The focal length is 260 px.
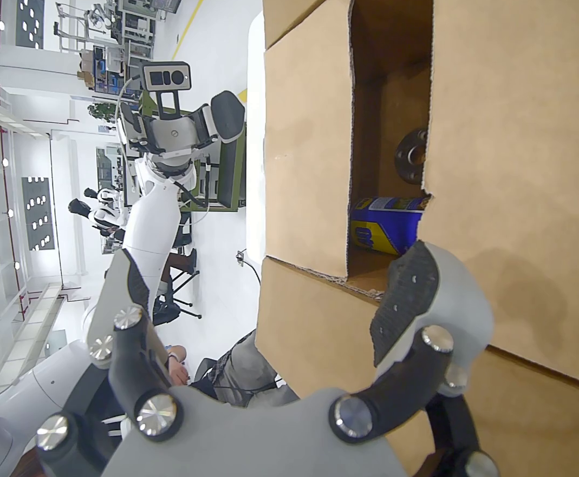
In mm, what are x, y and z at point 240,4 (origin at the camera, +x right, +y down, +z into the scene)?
(-395, -1893, 1977)

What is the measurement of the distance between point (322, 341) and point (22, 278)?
751.3 centimetres

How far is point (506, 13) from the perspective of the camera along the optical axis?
4.22 inches

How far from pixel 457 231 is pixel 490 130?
0.159 feet

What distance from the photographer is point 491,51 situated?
0.114 metres

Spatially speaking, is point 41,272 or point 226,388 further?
point 41,272

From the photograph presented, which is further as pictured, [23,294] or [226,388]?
[23,294]

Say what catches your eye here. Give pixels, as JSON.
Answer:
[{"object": "dark metal ring", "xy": [412, 154]}]

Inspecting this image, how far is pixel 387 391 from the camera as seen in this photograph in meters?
0.063

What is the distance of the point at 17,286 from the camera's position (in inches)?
195.31

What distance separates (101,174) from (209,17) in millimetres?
4256

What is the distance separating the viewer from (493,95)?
0.380 ft

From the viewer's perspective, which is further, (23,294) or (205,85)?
(23,294)

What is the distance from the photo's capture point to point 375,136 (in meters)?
0.329

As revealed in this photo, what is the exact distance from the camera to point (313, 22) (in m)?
0.214

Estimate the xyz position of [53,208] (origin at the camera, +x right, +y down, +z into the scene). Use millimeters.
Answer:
(-4980, -627, 4908)

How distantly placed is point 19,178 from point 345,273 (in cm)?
733.3

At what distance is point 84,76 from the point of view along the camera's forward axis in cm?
443.2
